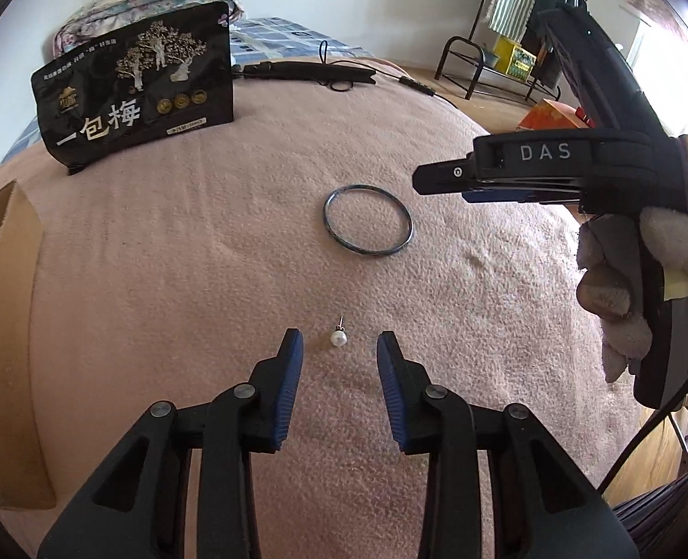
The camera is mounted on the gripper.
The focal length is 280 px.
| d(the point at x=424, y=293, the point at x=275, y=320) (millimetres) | 99 |
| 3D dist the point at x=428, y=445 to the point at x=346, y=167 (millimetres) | 231 |
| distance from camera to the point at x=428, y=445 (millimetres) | 63 |
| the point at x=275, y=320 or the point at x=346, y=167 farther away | point at x=346, y=167 |
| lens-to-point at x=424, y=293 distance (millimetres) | 186 |
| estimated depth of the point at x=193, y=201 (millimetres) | 194 |
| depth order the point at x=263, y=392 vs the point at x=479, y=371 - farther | point at x=479, y=371 |
